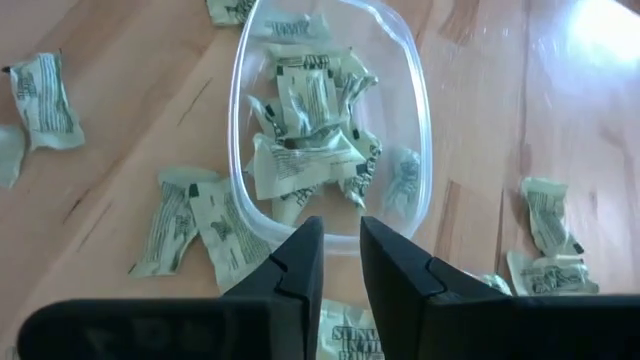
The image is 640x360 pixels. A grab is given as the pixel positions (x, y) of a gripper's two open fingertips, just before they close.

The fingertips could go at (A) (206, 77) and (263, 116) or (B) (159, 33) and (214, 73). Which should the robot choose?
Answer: A

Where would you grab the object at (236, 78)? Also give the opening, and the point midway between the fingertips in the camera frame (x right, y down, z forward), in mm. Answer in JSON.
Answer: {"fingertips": [[209, 97], [259, 104]], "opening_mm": 26, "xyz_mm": [-44, -42, 175]}

